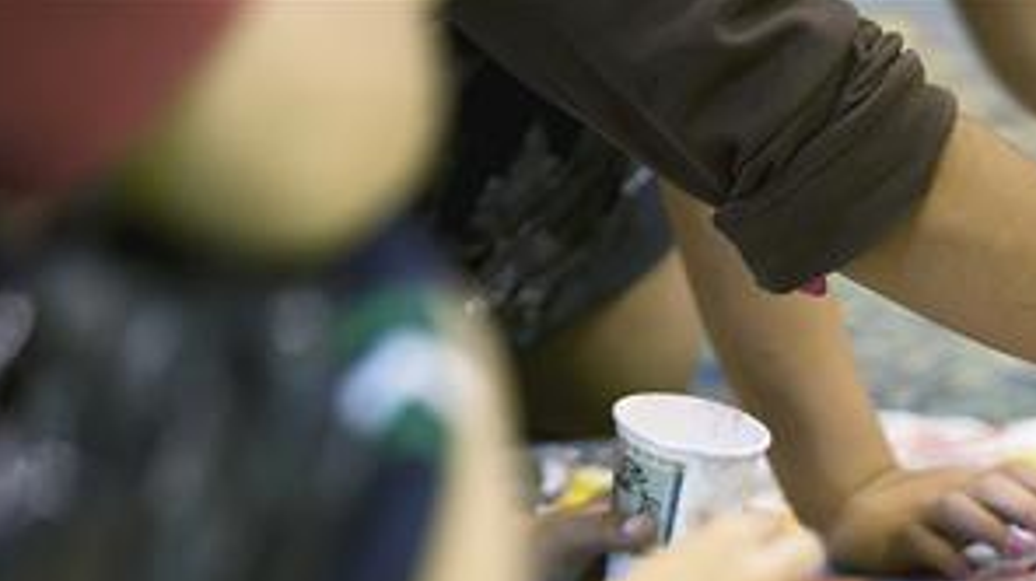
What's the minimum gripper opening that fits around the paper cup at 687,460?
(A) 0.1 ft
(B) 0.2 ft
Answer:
(B) 0.2 ft
